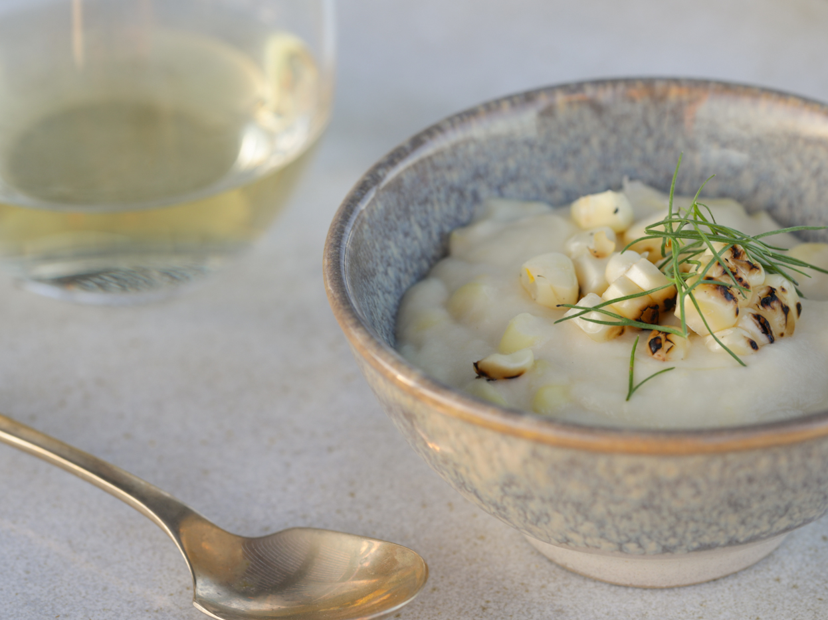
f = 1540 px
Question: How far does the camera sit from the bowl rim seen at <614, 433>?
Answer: around 22.7 centimetres

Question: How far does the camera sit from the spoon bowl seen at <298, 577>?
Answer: around 27.0 centimetres

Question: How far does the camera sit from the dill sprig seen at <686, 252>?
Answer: around 28.0 centimetres

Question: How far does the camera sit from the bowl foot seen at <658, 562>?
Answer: around 26.4 centimetres

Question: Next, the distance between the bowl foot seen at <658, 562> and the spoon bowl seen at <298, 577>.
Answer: around 6.3 centimetres

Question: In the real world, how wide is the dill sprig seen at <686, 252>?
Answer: around 3.8 centimetres

